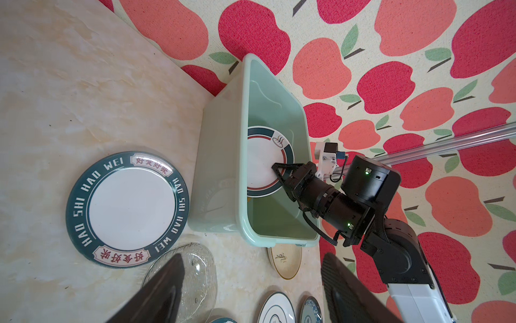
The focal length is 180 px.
- What's the spacing between the jaw tips and the plate located at 128,206?
A. 30.8cm
B. 18.3cm
C. 10.8cm
D. 6.4cm
- A
- how far is the mint-green plastic bin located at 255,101 away from the gripper tips
A. 86.9cm
B. 169.1cm
C. 44.6cm
- C
